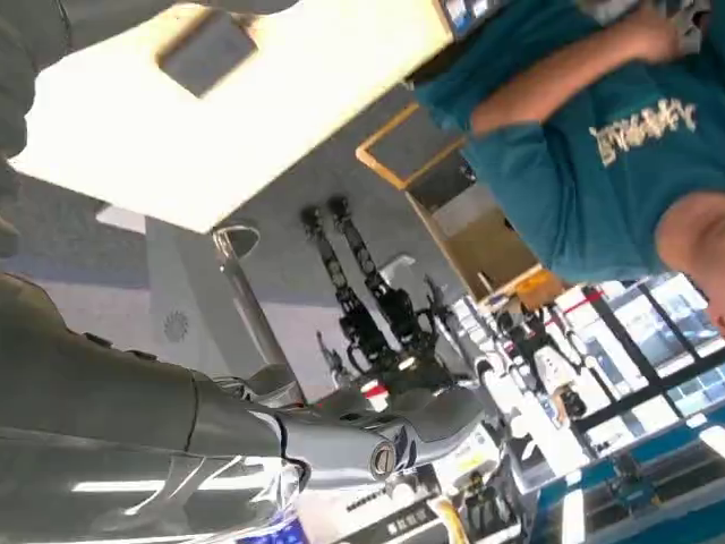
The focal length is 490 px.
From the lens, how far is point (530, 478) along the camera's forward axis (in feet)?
16.854

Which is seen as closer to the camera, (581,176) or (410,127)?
(581,176)

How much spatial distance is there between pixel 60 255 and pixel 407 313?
143.5 cm

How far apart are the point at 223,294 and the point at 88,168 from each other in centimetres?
113.9

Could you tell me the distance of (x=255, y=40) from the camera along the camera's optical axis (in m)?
0.422

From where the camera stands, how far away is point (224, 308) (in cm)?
152.1

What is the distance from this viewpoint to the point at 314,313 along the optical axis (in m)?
3.357

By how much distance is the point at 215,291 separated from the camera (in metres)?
1.530

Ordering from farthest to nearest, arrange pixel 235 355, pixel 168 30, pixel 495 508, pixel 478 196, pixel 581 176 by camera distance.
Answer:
pixel 478 196
pixel 495 508
pixel 235 355
pixel 581 176
pixel 168 30

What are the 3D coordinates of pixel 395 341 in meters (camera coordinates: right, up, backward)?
(0.153, -0.323, -2.278)

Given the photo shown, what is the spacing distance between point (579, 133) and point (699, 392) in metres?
5.515

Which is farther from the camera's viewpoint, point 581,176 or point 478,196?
point 478,196

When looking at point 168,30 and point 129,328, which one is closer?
point 168,30

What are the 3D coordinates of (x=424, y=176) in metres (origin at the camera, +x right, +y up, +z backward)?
(0.330, 0.515, -2.653)

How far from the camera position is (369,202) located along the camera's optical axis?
2.593m

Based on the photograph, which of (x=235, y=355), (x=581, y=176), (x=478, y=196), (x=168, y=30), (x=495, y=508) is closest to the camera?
(x=168, y=30)

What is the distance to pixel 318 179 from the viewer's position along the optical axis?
7.143 feet

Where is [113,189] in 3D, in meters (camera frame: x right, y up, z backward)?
(-0.253, 0.084, -0.491)

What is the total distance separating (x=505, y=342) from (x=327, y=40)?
426.3 cm

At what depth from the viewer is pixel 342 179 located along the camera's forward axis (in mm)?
2271

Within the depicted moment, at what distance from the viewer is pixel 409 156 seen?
2.410m

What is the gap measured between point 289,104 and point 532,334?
4.078 metres

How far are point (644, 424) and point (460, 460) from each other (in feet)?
12.875
